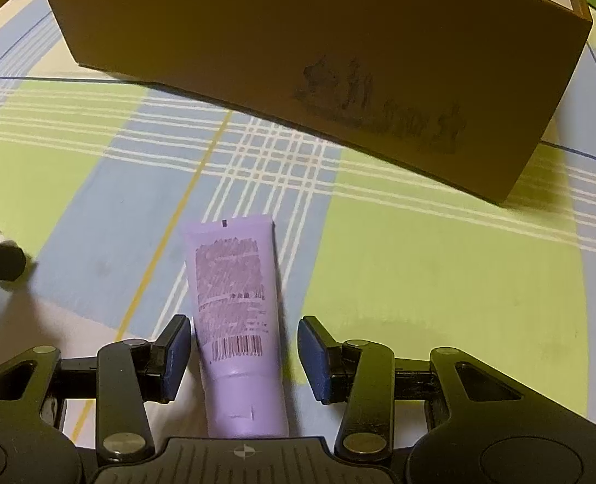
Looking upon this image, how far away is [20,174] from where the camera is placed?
0.227 metres

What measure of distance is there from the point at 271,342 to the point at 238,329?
0.041 feet

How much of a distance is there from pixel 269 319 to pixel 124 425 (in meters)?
0.086

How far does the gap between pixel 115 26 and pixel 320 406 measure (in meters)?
0.257

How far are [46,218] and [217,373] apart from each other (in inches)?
6.04

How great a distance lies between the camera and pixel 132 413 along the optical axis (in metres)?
0.064

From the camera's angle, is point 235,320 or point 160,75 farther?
point 160,75

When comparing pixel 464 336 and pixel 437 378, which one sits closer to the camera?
pixel 437 378

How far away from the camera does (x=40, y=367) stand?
0.073 m

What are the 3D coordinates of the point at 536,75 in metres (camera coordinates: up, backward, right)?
(0.065, -0.137, 0.099)

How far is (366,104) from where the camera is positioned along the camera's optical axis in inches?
7.79

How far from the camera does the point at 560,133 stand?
235 mm

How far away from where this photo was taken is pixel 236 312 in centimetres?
14.3

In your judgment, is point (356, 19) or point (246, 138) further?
point (246, 138)

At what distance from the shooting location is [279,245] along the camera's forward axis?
0.646 ft

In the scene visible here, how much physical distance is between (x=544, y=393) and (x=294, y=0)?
211 millimetres

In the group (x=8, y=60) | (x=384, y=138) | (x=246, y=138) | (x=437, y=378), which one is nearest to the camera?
(x=437, y=378)

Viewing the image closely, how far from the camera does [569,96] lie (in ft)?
0.838

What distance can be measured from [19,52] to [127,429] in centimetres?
42.7

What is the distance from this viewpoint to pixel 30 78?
289 mm

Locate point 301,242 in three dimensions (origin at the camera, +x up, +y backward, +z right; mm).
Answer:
(0, -198, 2)

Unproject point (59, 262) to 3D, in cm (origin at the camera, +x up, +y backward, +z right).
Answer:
(-1.2, -19.2, -12.6)

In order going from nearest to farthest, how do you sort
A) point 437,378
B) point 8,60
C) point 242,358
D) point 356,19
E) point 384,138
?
point 437,378
point 242,358
point 356,19
point 384,138
point 8,60
